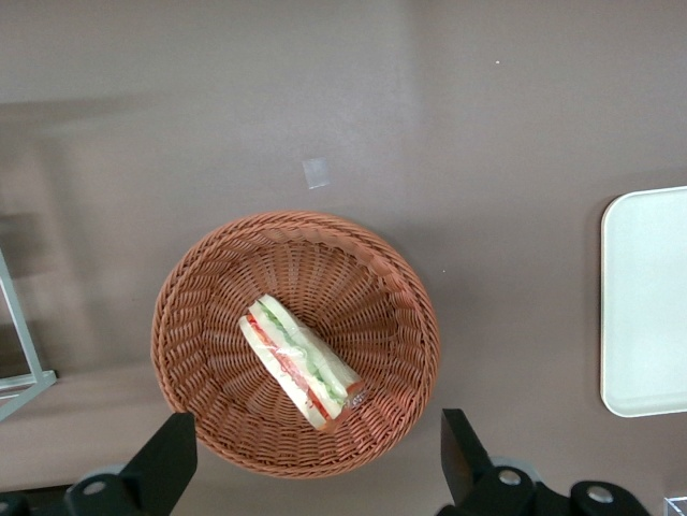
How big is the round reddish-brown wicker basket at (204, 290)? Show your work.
Actual span ≈ 29.5 cm
Edges: (152, 345), (439, 345)
Apparent span = 439 - 152 = 287 px
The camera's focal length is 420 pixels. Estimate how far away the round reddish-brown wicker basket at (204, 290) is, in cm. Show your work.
Distance = focal length × actual span / apparent span = 420 × 29.5 / 287 = 43.2 cm
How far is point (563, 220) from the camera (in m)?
0.454
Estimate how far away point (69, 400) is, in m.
0.501
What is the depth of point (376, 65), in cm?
42.3
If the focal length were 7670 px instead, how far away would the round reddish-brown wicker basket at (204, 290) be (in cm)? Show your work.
Distance = focal length × actual span / apparent span = 7670 × 29.5 / 287 = 788.4 cm
